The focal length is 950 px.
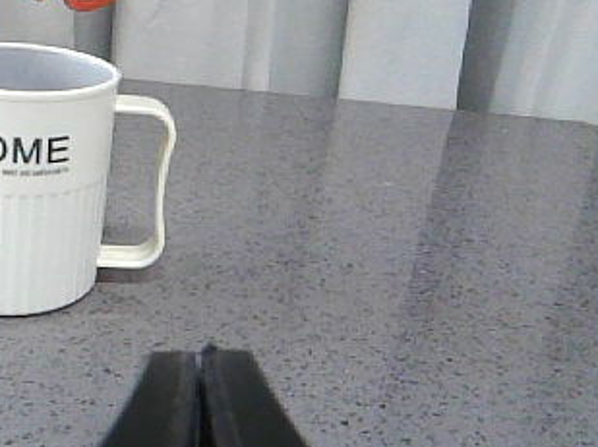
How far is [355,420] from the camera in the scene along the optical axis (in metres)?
0.353

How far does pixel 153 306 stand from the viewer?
0.408 metres

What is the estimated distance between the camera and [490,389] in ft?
1.281

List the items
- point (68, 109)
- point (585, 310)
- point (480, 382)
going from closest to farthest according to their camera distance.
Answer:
point (68, 109) → point (480, 382) → point (585, 310)

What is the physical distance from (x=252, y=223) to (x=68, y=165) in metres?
0.160

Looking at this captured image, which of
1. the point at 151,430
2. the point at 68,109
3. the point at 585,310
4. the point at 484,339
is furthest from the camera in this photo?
the point at 585,310

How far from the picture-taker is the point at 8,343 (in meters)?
0.362

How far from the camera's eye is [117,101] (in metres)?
0.384

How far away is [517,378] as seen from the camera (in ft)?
1.318

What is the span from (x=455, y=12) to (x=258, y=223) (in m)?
0.311

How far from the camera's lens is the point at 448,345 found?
417mm

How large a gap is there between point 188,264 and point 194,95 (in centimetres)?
28.9

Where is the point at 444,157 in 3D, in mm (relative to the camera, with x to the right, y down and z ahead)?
(97, -45, 656)

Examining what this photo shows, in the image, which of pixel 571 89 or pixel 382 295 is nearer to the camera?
pixel 382 295

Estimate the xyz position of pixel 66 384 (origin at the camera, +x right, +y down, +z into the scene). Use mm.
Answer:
(-84, 59, 343)

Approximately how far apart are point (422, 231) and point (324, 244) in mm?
66

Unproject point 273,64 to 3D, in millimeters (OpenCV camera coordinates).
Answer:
(-20, -126, 753)

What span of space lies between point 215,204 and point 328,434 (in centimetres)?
20.9

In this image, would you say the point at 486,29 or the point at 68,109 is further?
the point at 486,29

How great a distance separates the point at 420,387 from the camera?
382mm

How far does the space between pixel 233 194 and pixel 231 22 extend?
0.232 m

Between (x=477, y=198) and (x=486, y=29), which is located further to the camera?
(x=486, y=29)

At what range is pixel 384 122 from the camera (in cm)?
71.2
